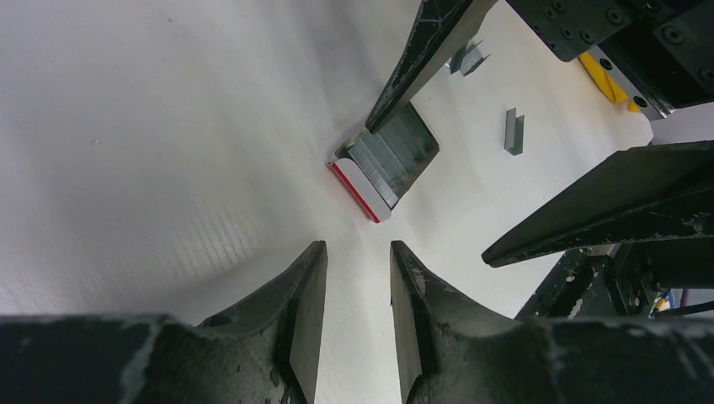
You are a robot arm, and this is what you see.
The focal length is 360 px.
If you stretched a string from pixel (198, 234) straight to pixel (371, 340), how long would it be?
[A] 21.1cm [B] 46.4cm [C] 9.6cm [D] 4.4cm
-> [C] 9.6cm
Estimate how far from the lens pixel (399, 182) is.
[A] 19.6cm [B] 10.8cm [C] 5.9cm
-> [A] 19.6cm
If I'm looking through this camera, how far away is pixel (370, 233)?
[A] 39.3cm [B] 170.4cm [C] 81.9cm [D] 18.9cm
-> [D] 18.9cm
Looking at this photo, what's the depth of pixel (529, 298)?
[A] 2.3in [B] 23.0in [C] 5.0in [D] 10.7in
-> [D] 10.7in
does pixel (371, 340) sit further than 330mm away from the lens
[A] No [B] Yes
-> [A] No
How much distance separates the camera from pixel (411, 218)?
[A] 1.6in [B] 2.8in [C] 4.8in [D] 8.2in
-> [D] 8.2in
